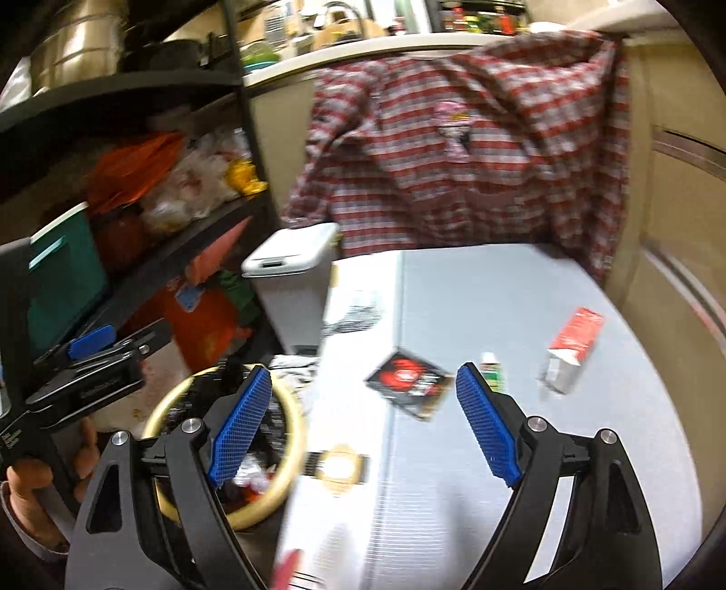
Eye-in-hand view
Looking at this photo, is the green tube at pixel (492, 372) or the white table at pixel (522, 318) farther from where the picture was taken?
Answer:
white table
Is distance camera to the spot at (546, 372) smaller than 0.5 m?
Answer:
Yes.
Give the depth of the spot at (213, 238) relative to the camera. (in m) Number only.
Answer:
0.529
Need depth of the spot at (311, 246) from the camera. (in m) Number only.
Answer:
0.615
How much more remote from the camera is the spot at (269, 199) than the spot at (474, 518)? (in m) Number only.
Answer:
0.563
